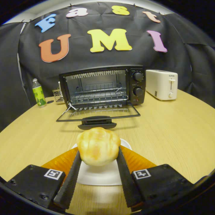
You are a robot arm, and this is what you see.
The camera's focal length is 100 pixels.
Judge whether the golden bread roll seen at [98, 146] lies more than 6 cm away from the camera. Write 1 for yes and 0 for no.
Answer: 1
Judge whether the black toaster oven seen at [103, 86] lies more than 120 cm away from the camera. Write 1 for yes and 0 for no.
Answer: 0
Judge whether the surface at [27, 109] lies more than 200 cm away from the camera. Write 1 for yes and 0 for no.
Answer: 0
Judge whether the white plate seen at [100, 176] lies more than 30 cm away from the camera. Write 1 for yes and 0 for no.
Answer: 0
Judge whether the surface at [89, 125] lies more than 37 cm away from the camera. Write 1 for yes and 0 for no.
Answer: 0
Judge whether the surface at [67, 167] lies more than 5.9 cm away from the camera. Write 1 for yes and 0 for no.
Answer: 1
